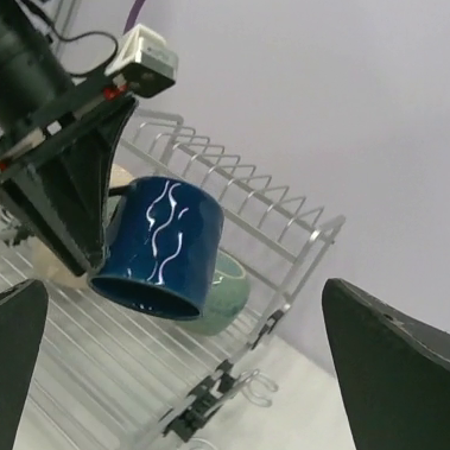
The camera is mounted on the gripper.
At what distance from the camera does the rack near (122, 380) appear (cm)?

52.6 cm

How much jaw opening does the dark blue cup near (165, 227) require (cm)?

7.8 cm

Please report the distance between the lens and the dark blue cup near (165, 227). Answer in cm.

31.3 cm

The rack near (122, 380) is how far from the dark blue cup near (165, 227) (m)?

0.282 m

